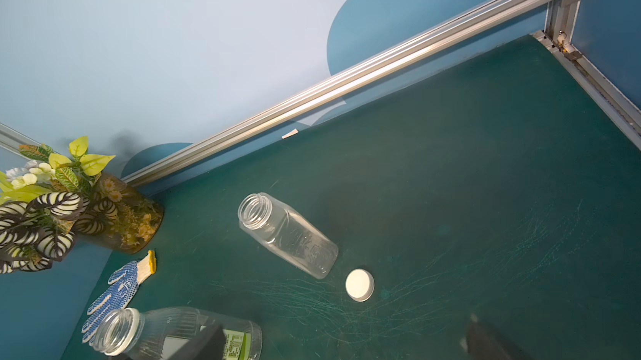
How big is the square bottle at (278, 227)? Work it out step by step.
Physical size ≈ 16.1 cm
Edges: (242, 202), (332, 264)
Size in pixels = √((332 - 242)² + (264 - 202)²) = 109 px
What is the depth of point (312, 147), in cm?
58.7
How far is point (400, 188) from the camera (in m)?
0.428
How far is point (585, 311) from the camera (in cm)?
26.0
